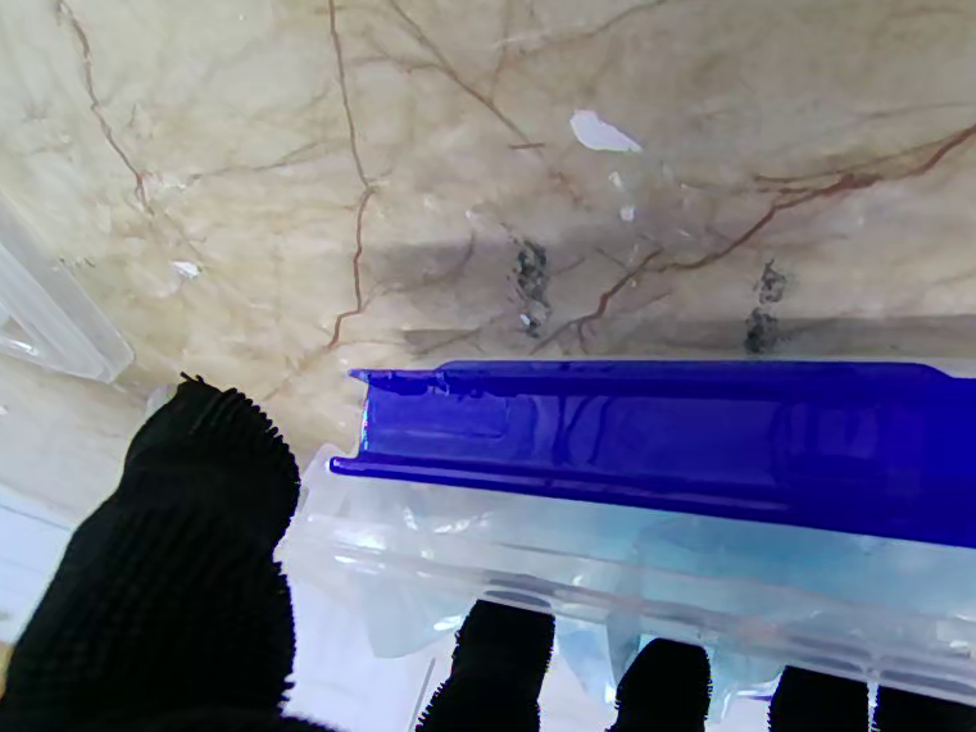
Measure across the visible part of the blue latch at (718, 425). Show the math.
Physical span ≈ 2.8 cm
Edge pixels: (710, 515), (725, 361)
Span in pixels = √((725 - 710)² + (515 - 361)²) = 155 px
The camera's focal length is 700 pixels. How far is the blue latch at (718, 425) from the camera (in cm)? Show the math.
Depth = focal length × physical span / span in pixels = 700 × 2.8 / 155 = 12.6 cm
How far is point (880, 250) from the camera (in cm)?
12.3
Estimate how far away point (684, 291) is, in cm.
14.8
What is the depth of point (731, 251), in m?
0.134
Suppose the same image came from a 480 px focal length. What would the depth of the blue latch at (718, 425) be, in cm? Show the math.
Depth = focal length × physical span / span in pixels = 480 × 2.8 / 155 = 8.7 cm
